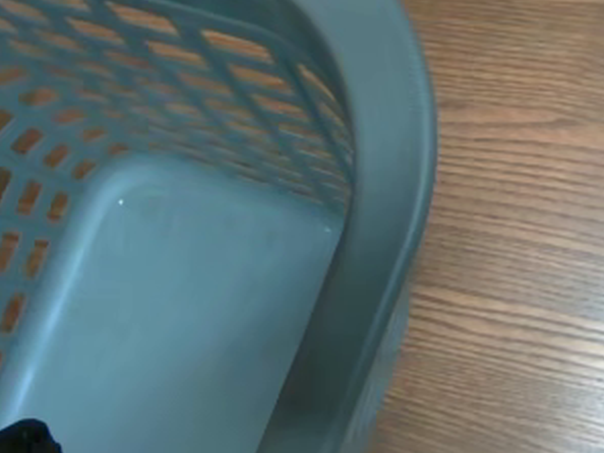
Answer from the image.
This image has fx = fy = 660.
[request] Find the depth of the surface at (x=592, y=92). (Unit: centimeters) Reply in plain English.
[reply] Seen from the camera, the surface at (x=592, y=92) lies at a depth of 39.7cm.
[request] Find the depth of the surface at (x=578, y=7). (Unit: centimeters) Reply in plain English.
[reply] Seen from the camera, the surface at (x=578, y=7) lies at a depth of 41.0cm.
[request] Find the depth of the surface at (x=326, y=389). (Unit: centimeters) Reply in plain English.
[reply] Seen from the camera, the surface at (x=326, y=389) lies at a depth of 13.4cm.
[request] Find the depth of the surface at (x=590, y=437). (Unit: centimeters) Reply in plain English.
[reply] Seen from the camera, the surface at (x=590, y=437) lies at a depth of 36.0cm.
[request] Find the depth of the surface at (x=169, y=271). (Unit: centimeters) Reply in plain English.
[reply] Seen from the camera, the surface at (x=169, y=271) lies at a depth of 45.7cm.
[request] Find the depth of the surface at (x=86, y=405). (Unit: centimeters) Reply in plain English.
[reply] Seen from the camera, the surface at (x=86, y=405) lies at a depth of 45.7cm.
